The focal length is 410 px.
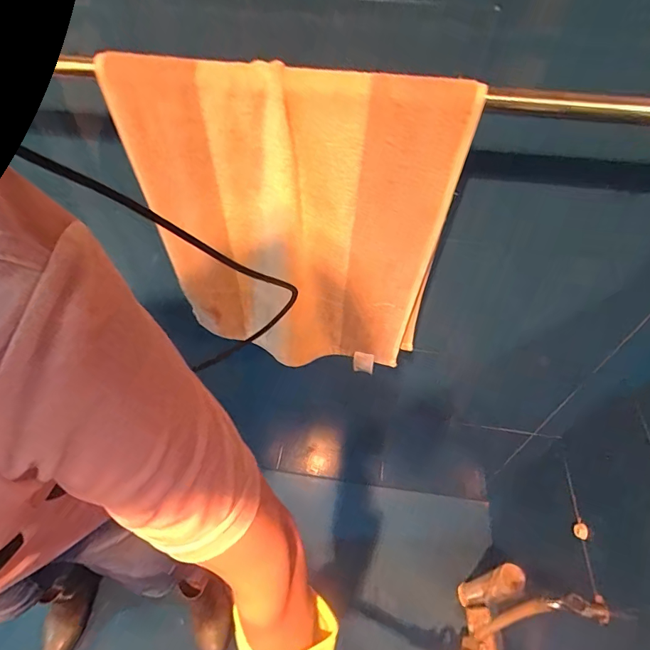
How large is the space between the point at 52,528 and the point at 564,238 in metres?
0.682

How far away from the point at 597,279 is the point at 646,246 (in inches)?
3.61

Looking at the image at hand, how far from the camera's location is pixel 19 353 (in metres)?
0.158

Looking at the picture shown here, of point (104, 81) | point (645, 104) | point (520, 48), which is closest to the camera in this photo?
point (645, 104)

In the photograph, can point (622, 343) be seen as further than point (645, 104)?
Yes

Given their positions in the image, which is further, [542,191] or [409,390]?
[409,390]

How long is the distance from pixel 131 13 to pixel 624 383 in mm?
872

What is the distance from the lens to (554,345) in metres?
0.753

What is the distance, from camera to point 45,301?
0.163 metres

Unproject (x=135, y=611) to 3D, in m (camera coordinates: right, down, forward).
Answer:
(-0.483, 0.729, 1.052)

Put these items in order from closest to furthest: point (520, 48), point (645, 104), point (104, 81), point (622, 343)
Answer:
point (645, 104), point (104, 81), point (520, 48), point (622, 343)

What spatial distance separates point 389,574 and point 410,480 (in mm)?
249

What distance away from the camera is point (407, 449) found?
1.118 m

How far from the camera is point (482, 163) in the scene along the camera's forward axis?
45.5 cm

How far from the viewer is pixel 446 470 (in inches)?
44.33

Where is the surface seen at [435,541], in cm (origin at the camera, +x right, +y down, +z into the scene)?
(32.6, 63.9, 121.8)

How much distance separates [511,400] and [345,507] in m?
0.626

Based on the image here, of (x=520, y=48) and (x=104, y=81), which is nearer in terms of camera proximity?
(x=104, y=81)

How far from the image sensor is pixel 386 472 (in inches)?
46.79

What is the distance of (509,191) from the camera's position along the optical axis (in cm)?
49.0

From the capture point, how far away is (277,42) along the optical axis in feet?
1.363

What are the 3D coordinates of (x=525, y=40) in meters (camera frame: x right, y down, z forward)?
(0.207, -0.292, 0.424)

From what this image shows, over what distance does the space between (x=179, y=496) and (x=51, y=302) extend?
0.129 meters
